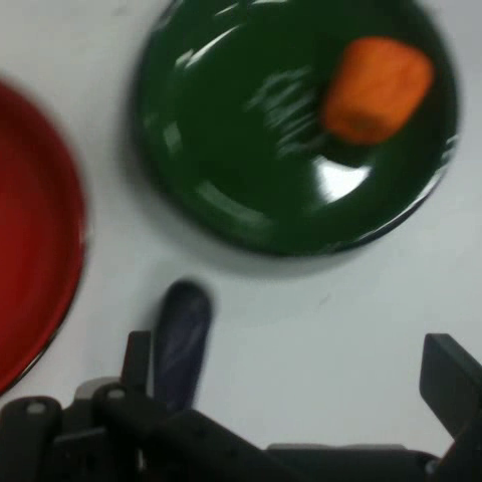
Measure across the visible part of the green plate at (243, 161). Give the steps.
Actual size ~ 22.3 cm
Edges: (134, 128), (458, 128)
Size in the image = 458 - 134 = 324 px
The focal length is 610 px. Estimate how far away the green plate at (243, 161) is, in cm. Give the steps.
Distance = focal length * actual size / size in the image = 610 * 22.3 / 324 = 42.0 cm
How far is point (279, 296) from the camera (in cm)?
41.8
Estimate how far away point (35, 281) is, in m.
0.415
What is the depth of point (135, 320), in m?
0.413
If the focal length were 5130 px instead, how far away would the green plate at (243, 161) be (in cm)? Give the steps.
Distance = focal length * actual size / size in the image = 5130 * 22.3 / 324 = 353.1 cm
